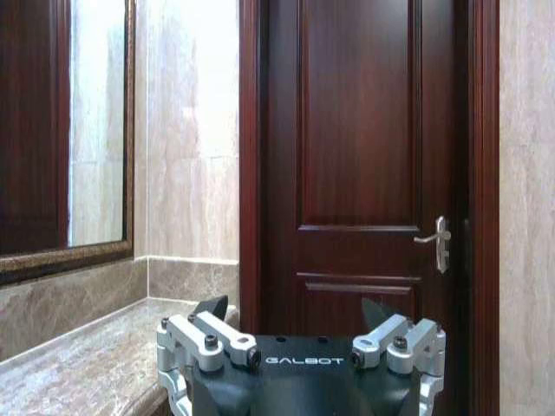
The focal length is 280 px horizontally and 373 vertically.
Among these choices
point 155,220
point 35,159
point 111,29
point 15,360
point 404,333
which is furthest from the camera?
point 155,220

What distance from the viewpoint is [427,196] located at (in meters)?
1.029

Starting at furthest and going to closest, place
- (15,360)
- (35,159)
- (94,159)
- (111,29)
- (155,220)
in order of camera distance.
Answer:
(155,220)
(111,29)
(94,159)
(35,159)
(15,360)

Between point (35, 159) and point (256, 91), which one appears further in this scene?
point (256, 91)

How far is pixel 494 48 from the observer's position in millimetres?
884

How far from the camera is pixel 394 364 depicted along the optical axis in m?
0.121

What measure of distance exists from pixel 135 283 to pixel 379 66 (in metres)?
1.102

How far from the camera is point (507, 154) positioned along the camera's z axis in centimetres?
88.5

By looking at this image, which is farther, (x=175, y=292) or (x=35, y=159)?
(x=175, y=292)

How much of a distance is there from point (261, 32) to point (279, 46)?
0.101m

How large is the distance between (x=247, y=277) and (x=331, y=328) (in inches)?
14.13

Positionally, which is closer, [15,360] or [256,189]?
[15,360]

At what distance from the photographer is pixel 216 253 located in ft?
3.541

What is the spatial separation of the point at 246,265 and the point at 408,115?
72.7 centimetres

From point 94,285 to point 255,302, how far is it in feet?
1.699

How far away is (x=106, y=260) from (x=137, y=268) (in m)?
0.149

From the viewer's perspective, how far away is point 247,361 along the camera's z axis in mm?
124

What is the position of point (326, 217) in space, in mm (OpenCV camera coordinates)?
(175, 18, 1101)

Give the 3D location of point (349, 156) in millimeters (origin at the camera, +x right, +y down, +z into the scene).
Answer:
(263, -157, 1088)

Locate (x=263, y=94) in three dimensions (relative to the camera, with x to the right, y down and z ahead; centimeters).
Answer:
(-6.9, -33.3, 108.6)

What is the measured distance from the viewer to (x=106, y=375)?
1.998 ft

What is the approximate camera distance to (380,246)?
1060mm

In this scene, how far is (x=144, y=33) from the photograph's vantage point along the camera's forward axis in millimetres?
1139
